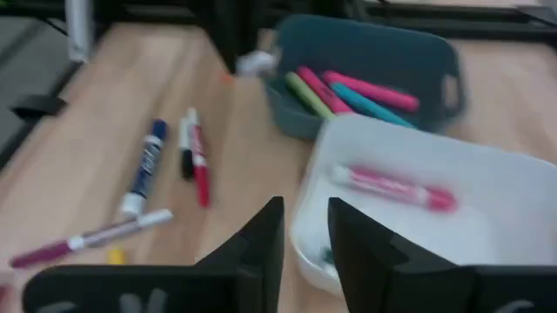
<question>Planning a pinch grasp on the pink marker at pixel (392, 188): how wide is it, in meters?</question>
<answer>0.023 meters</answer>
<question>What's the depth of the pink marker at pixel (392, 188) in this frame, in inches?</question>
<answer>10.8 inches</answer>
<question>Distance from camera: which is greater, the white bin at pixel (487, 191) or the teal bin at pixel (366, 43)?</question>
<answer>the teal bin</answer>
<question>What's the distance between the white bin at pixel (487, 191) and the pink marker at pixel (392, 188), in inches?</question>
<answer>3.4 inches</answer>
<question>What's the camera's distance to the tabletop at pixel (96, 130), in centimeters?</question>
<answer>33.8 centimeters</answer>
